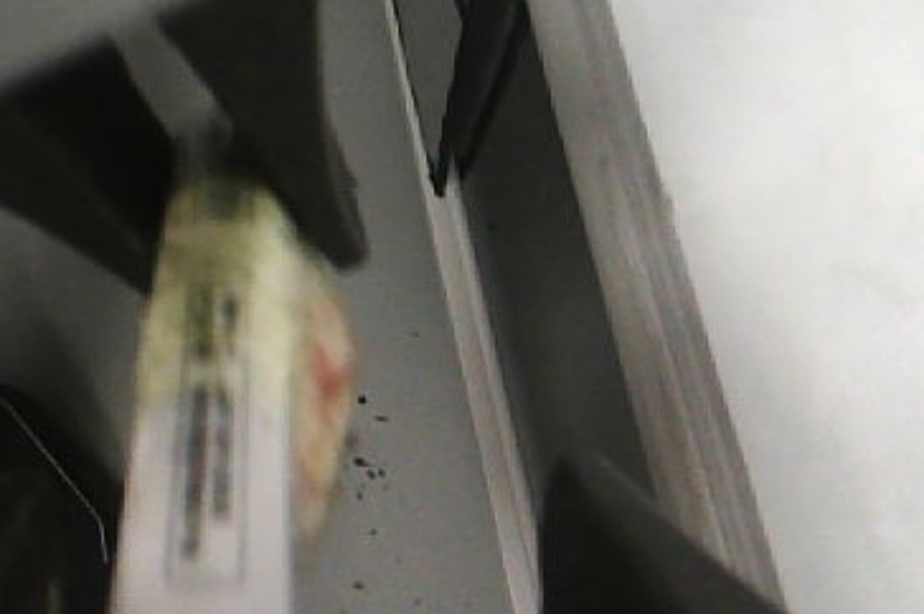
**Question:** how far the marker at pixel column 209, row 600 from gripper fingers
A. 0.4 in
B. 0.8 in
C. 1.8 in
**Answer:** B

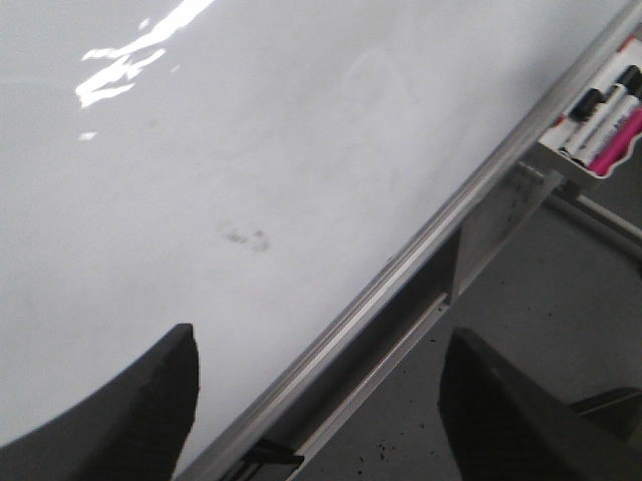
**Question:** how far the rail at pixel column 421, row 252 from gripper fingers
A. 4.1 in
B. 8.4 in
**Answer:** B

